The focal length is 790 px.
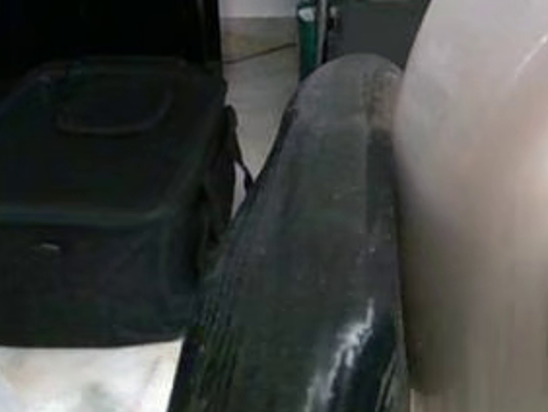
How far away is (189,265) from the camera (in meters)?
1.106

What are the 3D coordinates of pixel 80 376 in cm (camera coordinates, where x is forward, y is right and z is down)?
(109.2, -24.2, 21.3)

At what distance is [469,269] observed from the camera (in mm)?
69

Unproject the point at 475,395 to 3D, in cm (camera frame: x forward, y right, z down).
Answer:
(7.7, 2.0, 1.8)

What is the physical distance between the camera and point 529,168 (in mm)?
61

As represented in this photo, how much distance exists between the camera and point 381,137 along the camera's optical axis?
0.075 metres

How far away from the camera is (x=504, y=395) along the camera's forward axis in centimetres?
7.6

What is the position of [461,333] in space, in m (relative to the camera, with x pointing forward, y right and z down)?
(0.074, 0.018, 0.012)

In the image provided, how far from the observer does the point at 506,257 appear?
0.067 meters

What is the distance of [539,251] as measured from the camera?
0.066 meters

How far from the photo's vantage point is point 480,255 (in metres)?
0.068

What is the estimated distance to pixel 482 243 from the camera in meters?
0.067
